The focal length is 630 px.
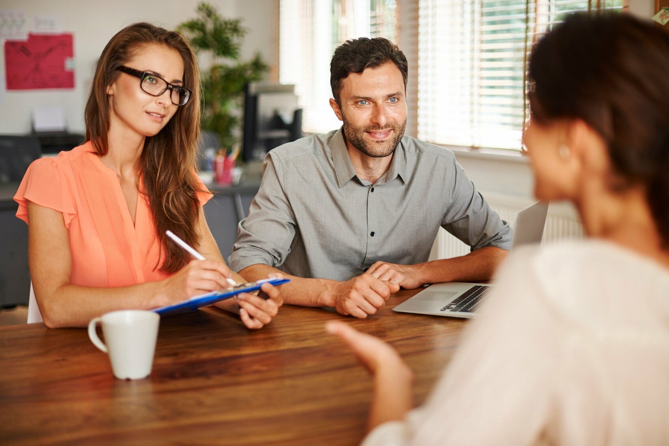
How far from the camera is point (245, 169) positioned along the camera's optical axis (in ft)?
13.7

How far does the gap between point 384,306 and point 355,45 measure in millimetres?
830

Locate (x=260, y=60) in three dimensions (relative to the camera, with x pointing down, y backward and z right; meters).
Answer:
(-1.68, -6.46, -0.76)

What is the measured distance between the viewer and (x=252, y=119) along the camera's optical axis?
3723 mm

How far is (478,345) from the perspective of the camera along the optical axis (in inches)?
23.1

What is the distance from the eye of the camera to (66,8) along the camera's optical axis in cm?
595

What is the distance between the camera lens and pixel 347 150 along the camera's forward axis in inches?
74.7

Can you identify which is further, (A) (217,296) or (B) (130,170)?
(B) (130,170)

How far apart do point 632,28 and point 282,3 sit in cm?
617

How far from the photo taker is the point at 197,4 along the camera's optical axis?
6.45 m

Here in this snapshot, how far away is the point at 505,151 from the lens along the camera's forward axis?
362cm

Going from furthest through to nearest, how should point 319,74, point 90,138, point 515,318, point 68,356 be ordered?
point 319,74
point 90,138
point 68,356
point 515,318

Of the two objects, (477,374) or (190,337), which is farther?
(190,337)

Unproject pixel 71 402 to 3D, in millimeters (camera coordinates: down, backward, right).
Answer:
(265, -927, -389)

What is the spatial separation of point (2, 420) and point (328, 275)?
3.66ft

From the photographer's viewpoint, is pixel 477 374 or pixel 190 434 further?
pixel 190 434

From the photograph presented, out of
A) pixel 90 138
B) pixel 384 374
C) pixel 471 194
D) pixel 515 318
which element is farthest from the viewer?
pixel 471 194

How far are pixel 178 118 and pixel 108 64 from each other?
0.76ft

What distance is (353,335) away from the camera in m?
0.79

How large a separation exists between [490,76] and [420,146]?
1934 millimetres

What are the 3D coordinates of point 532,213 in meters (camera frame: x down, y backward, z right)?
(-0.02, -1.23, 0.39)

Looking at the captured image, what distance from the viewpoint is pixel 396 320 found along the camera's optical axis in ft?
4.37

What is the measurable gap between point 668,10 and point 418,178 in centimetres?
128
